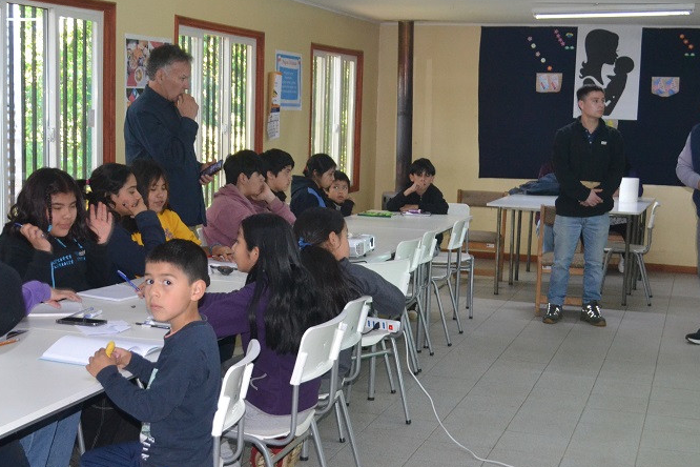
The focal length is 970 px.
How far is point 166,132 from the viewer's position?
17.2ft

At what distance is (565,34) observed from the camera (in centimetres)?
1011

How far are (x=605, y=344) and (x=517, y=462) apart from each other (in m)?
2.52

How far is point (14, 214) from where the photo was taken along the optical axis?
368 centimetres

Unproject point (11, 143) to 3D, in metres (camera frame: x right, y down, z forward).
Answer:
(-1.90, -0.50, 5.35)

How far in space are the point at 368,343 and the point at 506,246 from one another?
654 cm

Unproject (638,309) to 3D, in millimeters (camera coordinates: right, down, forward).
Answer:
(2246, 595, 7648)

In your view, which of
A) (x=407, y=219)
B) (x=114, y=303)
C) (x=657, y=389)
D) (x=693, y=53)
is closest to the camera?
(x=114, y=303)

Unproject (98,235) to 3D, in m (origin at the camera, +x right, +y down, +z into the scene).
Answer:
(-1.03, 0.01, 3.92)

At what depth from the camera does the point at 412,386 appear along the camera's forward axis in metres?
5.19

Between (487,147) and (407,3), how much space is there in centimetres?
231

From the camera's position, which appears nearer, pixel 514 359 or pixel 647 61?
pixel 514 359

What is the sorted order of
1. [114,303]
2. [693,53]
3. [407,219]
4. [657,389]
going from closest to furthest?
[114,303] → [657,389] → [407,219] → [693,53]

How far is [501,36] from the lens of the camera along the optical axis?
406 inches

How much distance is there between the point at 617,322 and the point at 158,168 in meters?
3.94

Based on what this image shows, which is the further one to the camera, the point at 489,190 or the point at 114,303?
the point at 489,190

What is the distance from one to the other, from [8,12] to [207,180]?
4.66 feet

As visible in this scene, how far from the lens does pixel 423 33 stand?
1054cm

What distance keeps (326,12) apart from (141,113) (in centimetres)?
438

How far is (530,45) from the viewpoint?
10.2 m

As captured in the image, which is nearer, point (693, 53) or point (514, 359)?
point (514, 359)

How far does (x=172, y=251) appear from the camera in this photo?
260cm

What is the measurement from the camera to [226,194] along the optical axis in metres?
5.35
